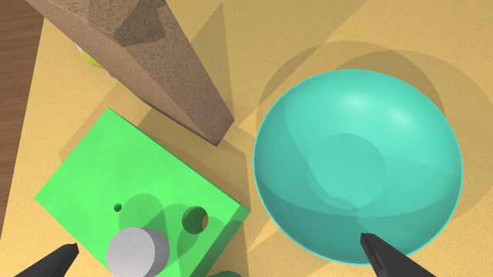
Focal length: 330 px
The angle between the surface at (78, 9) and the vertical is 90 deg.
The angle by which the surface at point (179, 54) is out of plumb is 0 deg.
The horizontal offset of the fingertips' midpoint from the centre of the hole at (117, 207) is 0.18 metres.
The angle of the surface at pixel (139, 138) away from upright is 90 deg.
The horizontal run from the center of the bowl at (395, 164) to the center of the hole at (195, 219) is 0.18 metres.
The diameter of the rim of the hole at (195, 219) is 0.03 metres.
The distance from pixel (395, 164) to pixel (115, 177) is 0.33 metres.
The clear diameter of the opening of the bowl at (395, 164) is 0.21 metres.
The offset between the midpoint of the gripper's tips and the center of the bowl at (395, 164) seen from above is 0.12 metres.
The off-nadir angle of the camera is 20 deg.
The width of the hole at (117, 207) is 0.01 metres.
